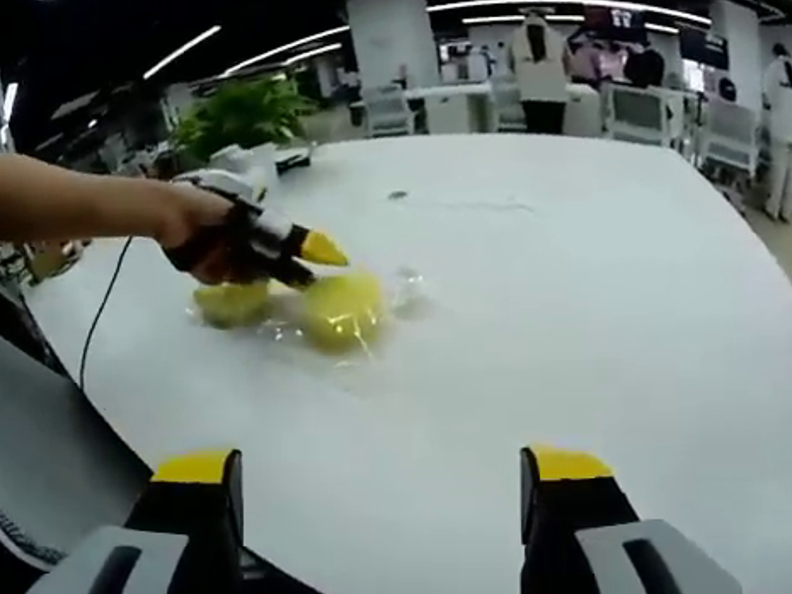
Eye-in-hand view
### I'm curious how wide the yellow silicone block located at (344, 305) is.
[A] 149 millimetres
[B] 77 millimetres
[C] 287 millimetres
B

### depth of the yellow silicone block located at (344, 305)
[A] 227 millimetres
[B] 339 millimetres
B

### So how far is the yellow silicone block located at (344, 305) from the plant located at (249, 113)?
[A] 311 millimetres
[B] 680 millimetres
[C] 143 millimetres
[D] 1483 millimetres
B

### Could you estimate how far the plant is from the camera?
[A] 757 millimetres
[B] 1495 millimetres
A

